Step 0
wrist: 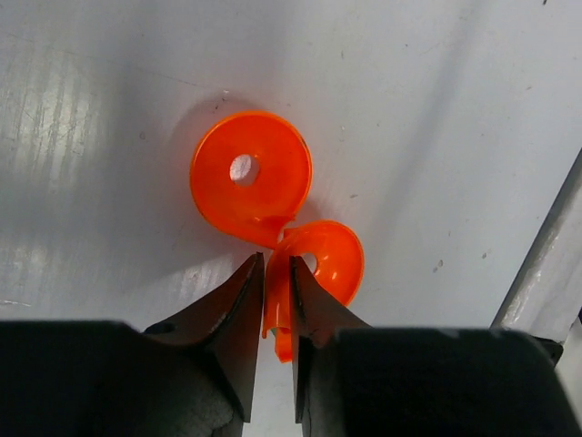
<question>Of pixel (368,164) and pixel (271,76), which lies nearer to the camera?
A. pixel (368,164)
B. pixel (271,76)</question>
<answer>B.</answer>
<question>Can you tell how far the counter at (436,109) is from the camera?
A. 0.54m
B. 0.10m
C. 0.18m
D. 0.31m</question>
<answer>C.</answer>
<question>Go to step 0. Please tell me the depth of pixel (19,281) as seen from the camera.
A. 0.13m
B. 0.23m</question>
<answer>A.</answer>
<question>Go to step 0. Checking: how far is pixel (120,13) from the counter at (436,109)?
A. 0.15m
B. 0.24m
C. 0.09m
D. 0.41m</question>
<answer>A.</answer>
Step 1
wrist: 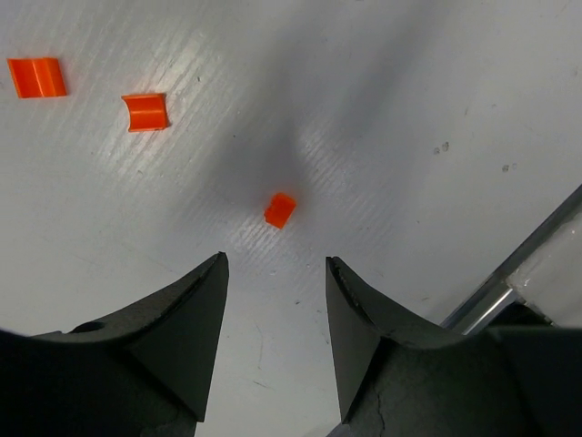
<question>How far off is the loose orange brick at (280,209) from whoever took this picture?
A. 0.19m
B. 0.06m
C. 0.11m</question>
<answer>A.</answer>
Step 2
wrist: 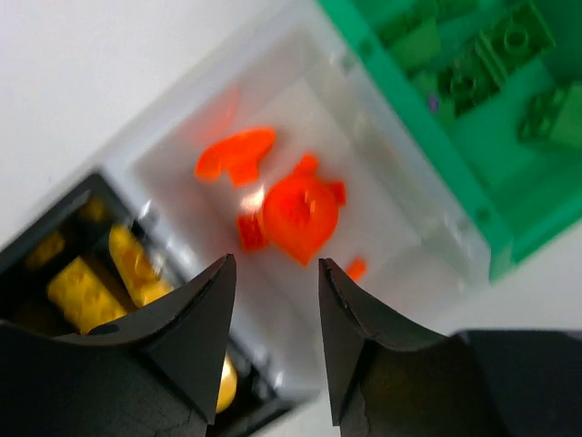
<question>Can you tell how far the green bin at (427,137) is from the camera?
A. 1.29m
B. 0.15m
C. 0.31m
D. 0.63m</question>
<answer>B.</answer>
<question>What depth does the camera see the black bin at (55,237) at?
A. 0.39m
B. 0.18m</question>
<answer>B.</answer>
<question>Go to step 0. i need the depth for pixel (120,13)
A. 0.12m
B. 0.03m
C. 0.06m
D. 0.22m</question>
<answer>A.</answer>
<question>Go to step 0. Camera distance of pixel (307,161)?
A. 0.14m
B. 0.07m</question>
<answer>A.</answer>
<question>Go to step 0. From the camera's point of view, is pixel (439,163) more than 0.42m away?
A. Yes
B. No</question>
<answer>B.</answer>
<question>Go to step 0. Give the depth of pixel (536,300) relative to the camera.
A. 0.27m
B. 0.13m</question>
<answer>A.</answer>
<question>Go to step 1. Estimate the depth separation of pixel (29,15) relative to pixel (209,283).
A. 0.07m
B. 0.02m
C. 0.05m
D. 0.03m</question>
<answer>D.</answer>
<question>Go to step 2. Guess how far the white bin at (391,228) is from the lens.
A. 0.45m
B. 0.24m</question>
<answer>B.</answer>
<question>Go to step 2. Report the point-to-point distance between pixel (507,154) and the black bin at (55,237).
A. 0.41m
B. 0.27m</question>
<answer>B.</answer>
